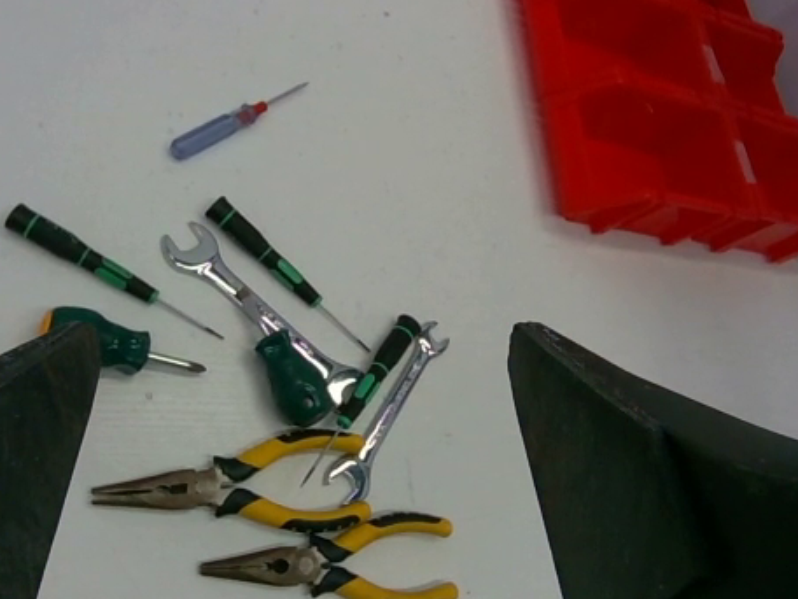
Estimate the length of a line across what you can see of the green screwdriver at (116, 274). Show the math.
Actual size ≈ 14.6 cm
Endpoints: (11, 213), (223, 336)
Size in the image = sqrt((223 - 11)^2 + (336 - 213)^2) = 245 px
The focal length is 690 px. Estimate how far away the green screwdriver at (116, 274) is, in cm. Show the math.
Depth = focal length * actual size / size in the image = 690 * 14.6 / 245 = 41.1 cm
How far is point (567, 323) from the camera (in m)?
0.564
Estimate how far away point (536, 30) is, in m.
0.657
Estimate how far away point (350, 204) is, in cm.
51.8
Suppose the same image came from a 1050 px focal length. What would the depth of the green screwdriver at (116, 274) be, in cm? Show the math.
Depth = focal length * actual size / size in the image = 1050 * 14.6 / 245 = 62.6 cm
